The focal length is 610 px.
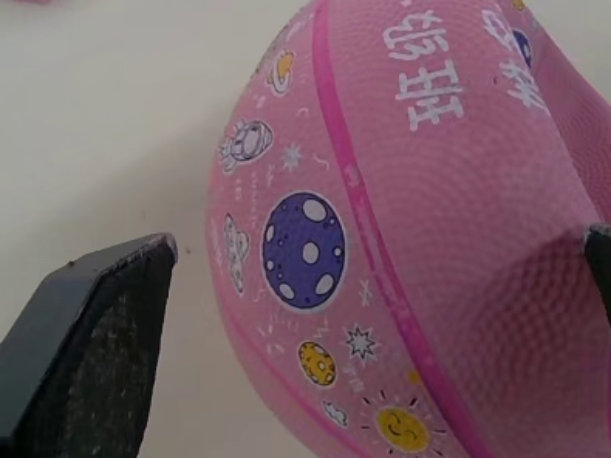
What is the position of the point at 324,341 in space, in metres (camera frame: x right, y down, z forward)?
(0.004, 0.022, 0.122)

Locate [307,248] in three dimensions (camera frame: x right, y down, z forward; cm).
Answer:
(0.0, 0.4, 12.0)

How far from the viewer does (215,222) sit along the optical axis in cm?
14.4

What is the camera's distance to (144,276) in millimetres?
92

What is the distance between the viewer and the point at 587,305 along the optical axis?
0.317 feet

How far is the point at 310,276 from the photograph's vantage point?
0.397 feet

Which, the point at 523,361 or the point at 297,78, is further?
the point at 297,78

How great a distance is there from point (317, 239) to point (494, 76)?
1.79 inches

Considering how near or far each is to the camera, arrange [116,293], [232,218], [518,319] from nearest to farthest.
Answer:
1. [116,293]
2. [518,319]
3. [232,218]

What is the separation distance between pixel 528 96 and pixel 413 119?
0.071ft

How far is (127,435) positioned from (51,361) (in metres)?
0.024

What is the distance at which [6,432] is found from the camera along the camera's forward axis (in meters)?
0.057

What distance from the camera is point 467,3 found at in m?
0.125

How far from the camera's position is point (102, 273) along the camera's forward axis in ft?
0.255

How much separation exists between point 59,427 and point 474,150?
78 mm

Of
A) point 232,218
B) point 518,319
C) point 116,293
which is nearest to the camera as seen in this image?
point 116,293

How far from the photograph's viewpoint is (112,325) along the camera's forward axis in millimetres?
76

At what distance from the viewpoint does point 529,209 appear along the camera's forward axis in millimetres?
103

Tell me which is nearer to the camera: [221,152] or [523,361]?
[523,361]

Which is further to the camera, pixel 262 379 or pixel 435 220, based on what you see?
pixel 262 379

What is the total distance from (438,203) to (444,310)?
1.8 centimetres

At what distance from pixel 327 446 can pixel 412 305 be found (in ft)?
0.161

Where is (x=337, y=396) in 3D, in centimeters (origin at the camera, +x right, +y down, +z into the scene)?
(0.6, 3.4, 12.5)
